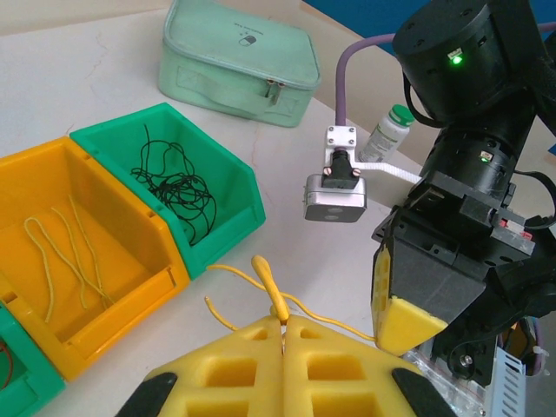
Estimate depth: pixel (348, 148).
0.228 meters
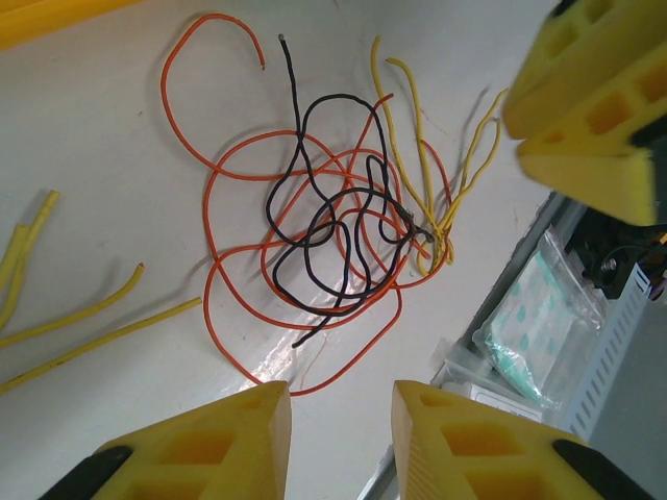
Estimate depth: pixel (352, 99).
0.220 meters
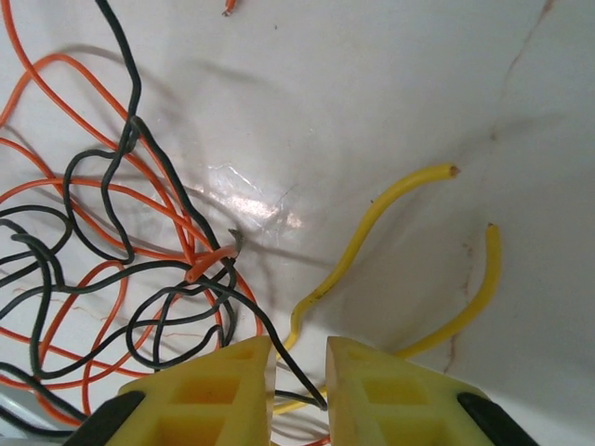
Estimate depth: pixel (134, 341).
0.136 meters
